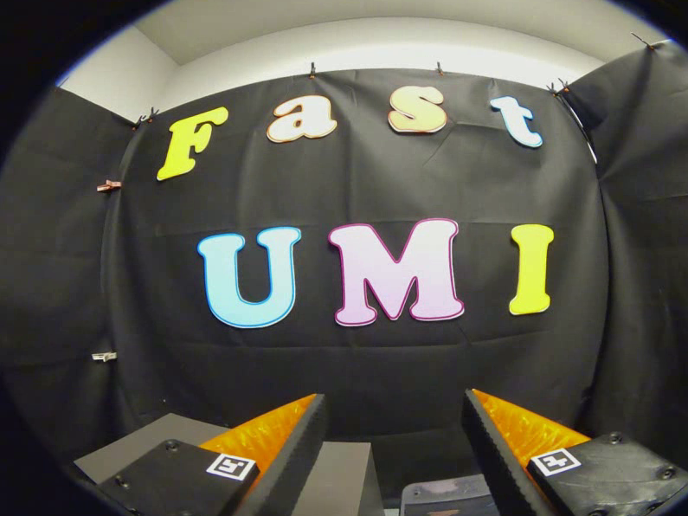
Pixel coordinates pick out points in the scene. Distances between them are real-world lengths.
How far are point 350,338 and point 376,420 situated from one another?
312 millimetres

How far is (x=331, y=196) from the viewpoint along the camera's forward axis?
2.782 ft

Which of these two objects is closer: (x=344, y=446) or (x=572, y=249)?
(x=344, y=446)

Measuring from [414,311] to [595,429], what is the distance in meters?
0.934

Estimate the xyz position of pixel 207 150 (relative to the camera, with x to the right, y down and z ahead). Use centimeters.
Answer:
(-52.6, -46.5, 90.2)

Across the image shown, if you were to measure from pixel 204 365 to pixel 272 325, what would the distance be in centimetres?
31.4

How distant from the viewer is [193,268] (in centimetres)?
84.8

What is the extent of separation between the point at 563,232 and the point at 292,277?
935mm

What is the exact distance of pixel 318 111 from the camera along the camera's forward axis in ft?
2.944

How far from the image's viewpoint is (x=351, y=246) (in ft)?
2.689

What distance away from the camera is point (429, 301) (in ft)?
2.554

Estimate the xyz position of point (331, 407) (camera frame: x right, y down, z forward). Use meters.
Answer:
(-0.055, 0.513, 0.750)

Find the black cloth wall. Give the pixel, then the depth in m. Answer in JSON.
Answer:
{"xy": [370, 367], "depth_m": 0.762}

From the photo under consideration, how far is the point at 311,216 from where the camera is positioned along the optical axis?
2.771 feet

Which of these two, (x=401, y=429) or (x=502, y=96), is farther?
(x=502, y=96)

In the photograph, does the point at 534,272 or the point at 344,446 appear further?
the point at 534,272

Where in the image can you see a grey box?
(340, 506)

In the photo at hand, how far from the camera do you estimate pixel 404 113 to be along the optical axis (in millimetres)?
873

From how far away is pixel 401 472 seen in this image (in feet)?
2.243
